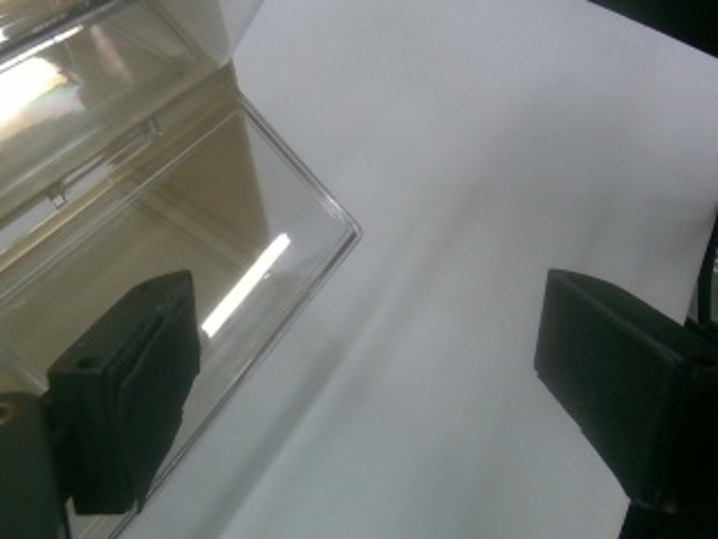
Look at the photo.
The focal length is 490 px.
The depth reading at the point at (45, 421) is 2.4 inches.
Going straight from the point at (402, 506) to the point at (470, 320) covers 4.6 inches.
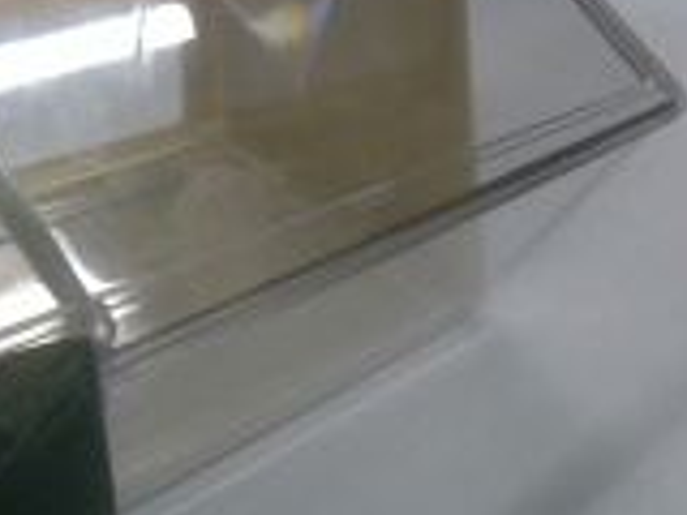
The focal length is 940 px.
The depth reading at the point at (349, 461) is 8.2 inches.
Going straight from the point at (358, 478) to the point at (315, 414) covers 0.9 inches.
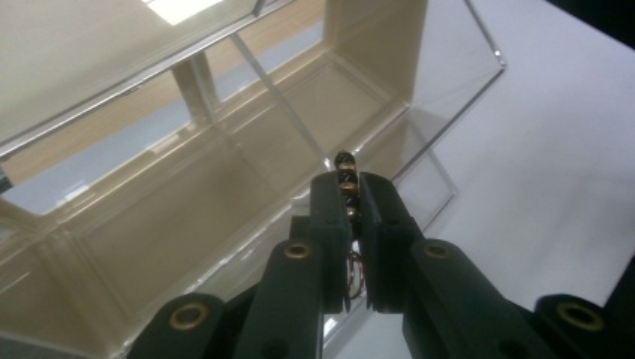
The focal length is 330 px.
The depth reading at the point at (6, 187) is 13.2 inches.
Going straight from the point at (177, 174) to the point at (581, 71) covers 23.0 inches.
